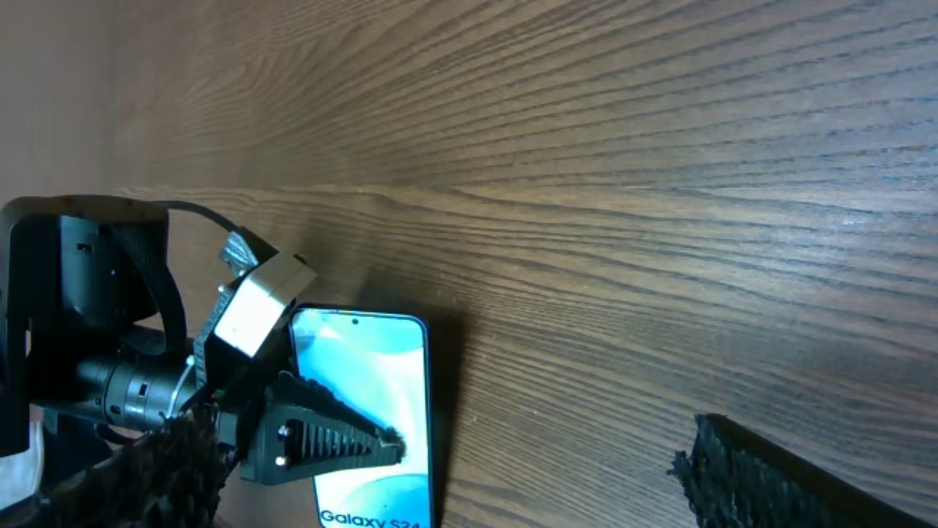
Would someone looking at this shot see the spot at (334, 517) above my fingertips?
No.
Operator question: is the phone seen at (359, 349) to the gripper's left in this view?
yes
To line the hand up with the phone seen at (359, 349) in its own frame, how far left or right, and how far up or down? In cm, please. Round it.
It's 6 centimeters left and 8 centimeters down in the gripper's frame.
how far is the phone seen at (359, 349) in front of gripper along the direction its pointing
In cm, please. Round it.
Around 14 centimeters to go.
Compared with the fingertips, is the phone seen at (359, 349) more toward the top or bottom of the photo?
The phone seen at (359, 349) is nearer the top of the photo than the fingertips.
